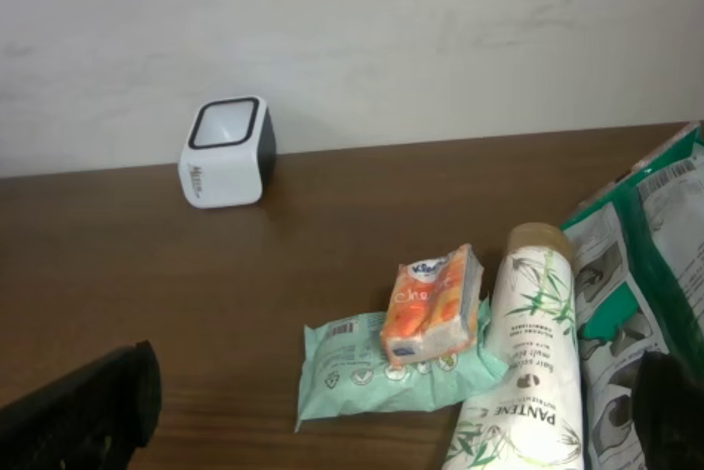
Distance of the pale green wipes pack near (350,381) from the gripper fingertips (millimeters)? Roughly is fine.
183
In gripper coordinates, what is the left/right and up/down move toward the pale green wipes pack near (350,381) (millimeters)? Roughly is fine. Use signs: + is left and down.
19, 130
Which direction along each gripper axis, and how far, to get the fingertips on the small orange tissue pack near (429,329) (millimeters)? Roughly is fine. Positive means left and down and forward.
-22, 93, 128
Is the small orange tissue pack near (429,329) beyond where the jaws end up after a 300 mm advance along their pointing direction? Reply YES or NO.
NO
